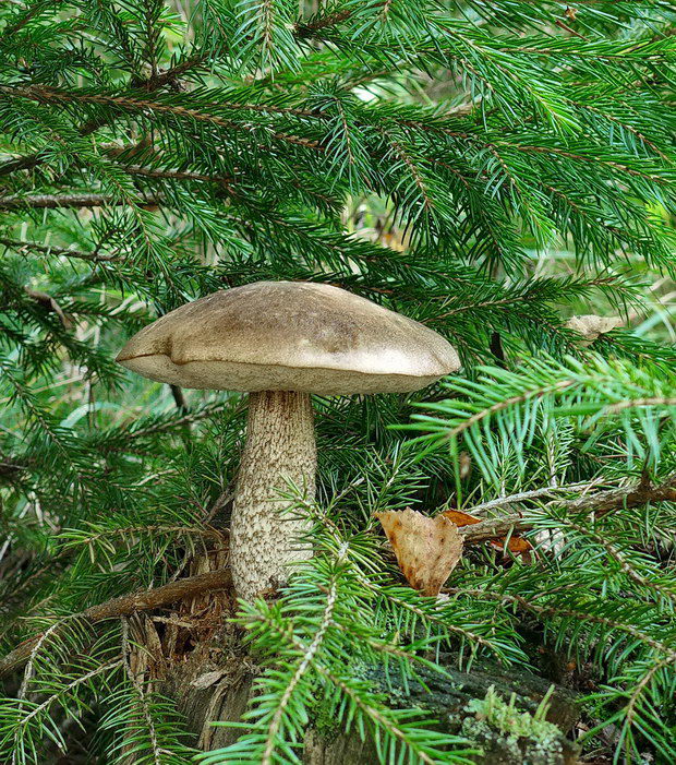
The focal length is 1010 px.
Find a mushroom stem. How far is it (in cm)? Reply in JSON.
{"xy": [261, 489], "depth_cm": 44.4}
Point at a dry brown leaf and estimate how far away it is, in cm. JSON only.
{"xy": [423, 547], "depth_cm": 39.6}
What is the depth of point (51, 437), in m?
0.542
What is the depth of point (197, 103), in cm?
42.8
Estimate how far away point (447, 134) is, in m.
0.432
